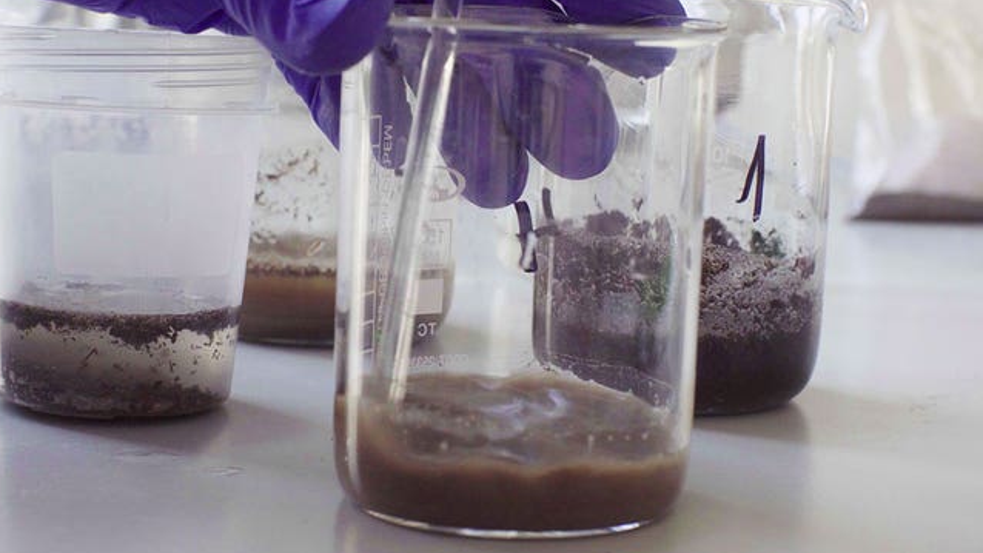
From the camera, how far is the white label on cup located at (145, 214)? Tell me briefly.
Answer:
It's about 462 millimetres away.
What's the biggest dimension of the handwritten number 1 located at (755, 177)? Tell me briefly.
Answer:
Best guess, 19 millimetres.
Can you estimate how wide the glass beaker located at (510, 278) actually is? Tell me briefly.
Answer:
About 67 millimetres.
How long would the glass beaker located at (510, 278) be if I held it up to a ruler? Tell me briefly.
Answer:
Roughly 97 millimetres at its longest.
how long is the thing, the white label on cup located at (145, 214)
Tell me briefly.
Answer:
I make the white label on cup located at (145, 214) about 40 millimetres.
